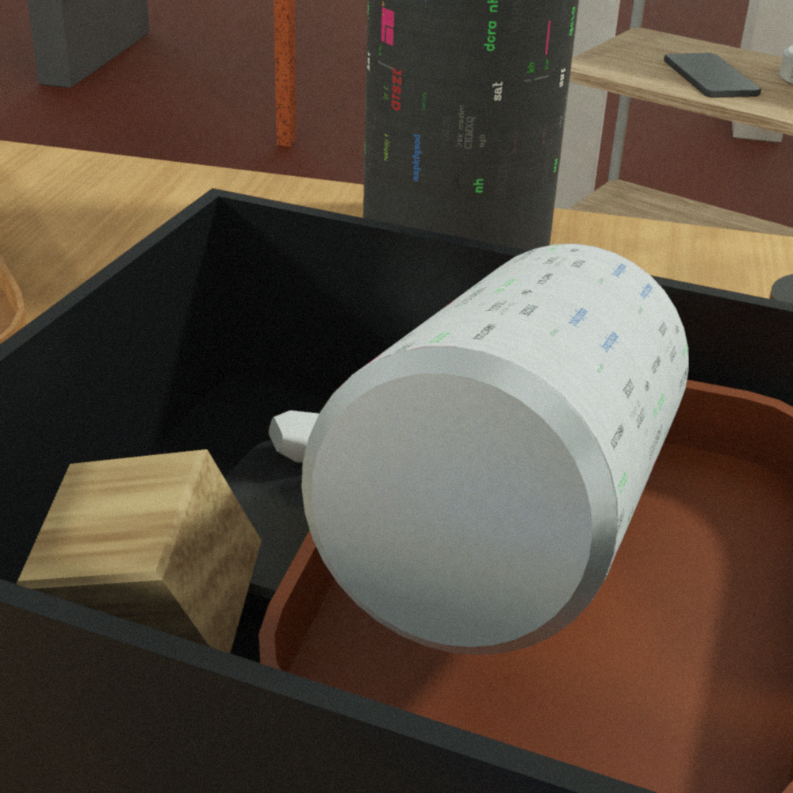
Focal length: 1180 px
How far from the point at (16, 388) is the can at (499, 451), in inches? 6.2 inches
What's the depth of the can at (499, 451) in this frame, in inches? 8.8 inches
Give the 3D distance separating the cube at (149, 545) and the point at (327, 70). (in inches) 134.5 inches
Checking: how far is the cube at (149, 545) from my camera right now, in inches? 11.0 inches
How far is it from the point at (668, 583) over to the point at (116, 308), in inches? 7.1 inches
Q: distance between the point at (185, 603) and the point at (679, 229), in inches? 14.7 inches
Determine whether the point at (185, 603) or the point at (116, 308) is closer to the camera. The point at (185, 603)
